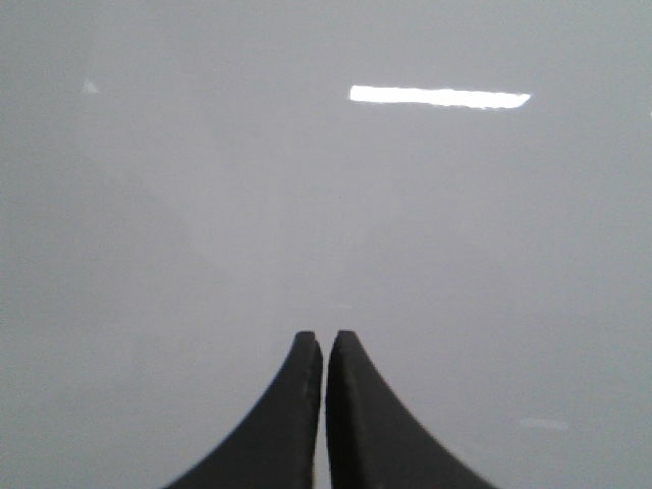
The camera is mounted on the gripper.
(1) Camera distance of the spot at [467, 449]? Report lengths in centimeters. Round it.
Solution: 31
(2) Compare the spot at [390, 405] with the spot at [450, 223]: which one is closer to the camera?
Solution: spot at [390, 405]
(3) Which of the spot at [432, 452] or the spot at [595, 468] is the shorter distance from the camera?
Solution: spot at [432, 452]
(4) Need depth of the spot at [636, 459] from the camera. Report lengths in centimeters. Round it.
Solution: 31
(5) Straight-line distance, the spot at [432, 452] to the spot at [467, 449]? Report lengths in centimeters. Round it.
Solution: 27
